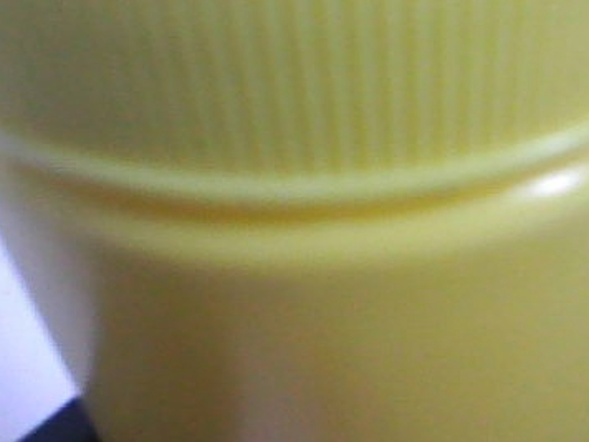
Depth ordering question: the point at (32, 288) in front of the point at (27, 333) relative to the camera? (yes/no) Yes.
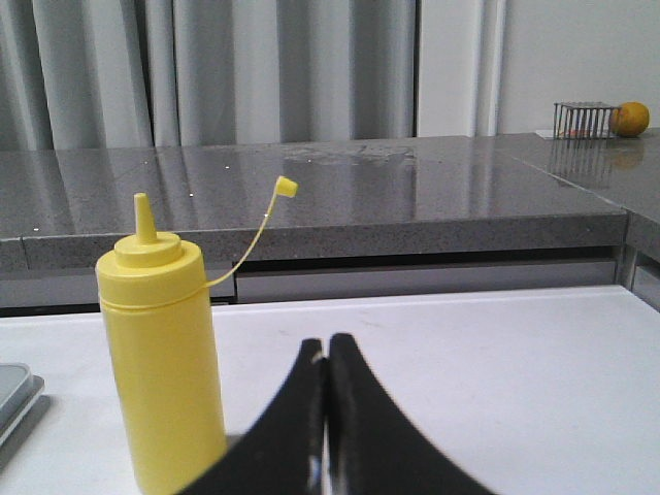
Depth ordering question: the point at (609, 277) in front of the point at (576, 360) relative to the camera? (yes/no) No.
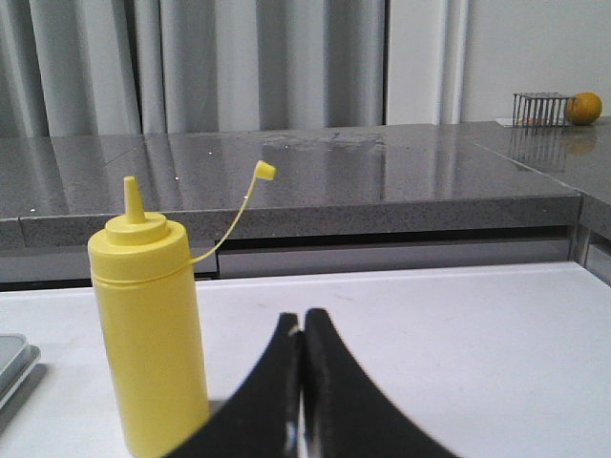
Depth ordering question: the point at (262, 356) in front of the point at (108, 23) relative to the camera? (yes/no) Yes.
